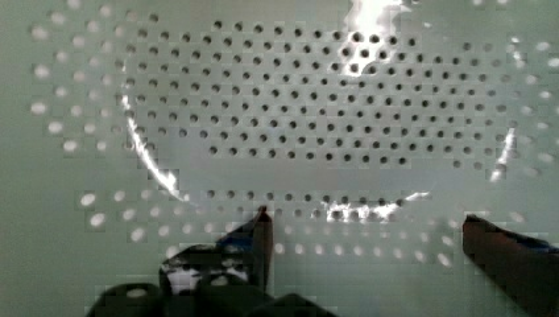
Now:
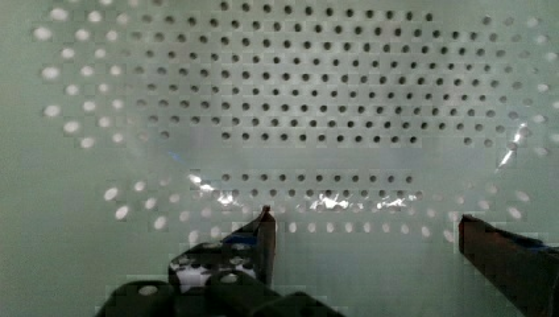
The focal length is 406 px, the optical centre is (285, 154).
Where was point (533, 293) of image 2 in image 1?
on the gripper
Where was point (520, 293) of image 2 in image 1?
on the gripper
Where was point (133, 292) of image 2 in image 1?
on the gripper
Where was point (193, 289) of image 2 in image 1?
on the gripper
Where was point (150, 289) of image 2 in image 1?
on the gripper
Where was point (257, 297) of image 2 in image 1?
on the gripper
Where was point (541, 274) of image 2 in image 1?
on the gripper
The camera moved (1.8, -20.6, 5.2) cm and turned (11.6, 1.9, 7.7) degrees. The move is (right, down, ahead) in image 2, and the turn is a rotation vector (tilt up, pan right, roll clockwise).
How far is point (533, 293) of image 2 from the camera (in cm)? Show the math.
Match in image 1: it moves with the camera, so can't triangulate
Estimated depth: about 12.3 cm
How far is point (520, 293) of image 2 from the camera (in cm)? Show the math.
Match in image 1: it moves with the camera, so can't triangulate
Estimated depth: about 13.0 cm
